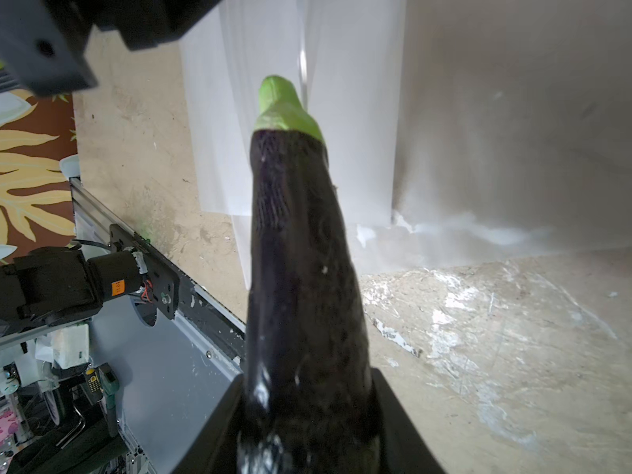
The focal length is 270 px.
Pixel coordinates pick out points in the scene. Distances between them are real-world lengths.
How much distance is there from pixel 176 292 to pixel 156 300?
5.6 cm

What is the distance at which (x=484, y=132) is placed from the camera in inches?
6.07

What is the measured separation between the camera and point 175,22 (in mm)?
79

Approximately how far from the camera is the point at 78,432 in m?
1.324

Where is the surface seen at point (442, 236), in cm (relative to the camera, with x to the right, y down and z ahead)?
(8.1, 0.0, 17.7)

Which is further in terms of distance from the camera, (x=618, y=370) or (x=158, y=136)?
(x=158, y=136)

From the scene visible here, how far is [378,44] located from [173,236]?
1.049 ft

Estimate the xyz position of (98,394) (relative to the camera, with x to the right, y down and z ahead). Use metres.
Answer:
(-0.576, 0.387, 0.674)

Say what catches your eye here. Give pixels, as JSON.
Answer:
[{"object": "dark purple eggplant", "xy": [302, 267]}, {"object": "clear zip-top bag", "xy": [356, 123]}]

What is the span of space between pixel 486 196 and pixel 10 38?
0.194m

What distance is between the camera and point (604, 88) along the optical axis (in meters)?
0.128

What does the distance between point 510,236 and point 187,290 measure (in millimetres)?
359

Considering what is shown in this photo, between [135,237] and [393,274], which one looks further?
[135,237]

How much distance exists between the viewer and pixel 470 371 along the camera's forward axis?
18.4cm

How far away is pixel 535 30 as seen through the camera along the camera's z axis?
0.136 m

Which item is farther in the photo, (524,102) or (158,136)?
(158,136)

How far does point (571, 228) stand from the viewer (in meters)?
0.144

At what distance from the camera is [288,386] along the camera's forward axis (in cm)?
6.1
